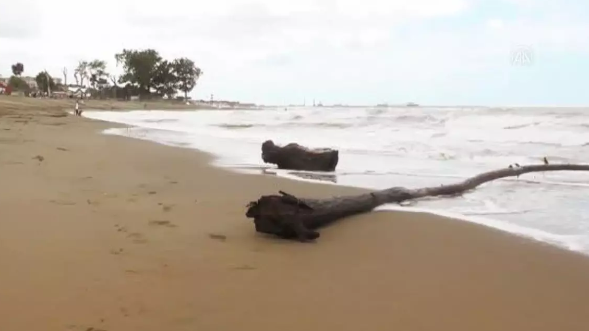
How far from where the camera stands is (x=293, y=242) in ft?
13.2

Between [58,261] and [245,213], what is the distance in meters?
1.77

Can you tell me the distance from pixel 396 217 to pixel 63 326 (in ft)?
11.3

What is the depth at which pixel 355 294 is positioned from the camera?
9.49 ft

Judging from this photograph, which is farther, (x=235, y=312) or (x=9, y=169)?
(x=9, y=169)

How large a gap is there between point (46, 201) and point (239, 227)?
193 centimetres

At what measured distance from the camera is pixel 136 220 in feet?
14.7

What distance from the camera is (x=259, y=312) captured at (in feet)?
8.48

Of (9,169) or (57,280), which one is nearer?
(57,280)

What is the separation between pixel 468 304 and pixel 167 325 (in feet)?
4.93

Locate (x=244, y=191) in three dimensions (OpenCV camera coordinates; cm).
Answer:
(-59, 31, 646)

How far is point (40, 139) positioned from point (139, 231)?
10.3 metres

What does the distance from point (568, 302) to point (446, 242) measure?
4.43 feet

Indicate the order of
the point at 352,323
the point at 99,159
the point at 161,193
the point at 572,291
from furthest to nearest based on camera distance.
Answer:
the point at 99,159, the point at 161,193, the point at 572,291, the point at 352,323

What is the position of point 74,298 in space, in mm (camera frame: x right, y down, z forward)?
(-1053, 637, 2616)

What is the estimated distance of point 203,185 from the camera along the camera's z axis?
6.78 metres

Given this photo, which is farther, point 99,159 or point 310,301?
point 99,159

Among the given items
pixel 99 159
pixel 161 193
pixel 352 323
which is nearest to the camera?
pixel 352 323

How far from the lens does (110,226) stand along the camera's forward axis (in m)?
4.18

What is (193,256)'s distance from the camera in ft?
11.5

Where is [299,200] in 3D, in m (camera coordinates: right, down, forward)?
(0.04, 0.27, 4.22)

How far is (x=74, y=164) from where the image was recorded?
8369 mm

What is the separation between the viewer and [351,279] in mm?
3166
